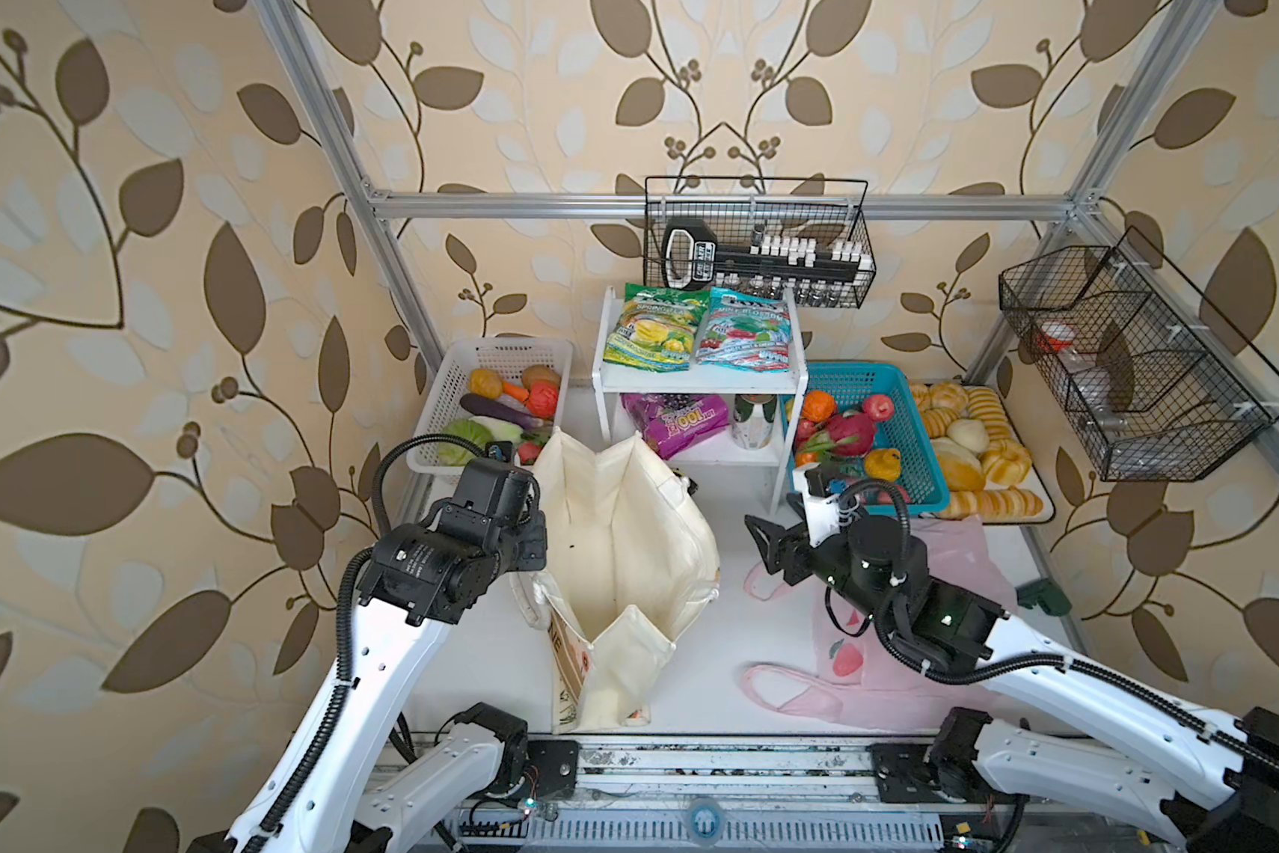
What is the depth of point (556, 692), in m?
0.815
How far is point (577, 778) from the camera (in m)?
0.750
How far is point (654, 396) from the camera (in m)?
0.900
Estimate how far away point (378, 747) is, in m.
0.418
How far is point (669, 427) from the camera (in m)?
0.853
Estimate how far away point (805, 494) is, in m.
0.622
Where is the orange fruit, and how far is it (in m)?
(819, 405), 1.048 m
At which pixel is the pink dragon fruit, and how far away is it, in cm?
(853, 435), 102.8 cm
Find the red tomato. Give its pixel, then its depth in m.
(543, 399), 1.091 m
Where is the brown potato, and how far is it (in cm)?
(484, 382), 114.0 cm
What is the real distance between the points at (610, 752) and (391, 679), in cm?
46.3
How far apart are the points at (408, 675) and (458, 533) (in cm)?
12.2
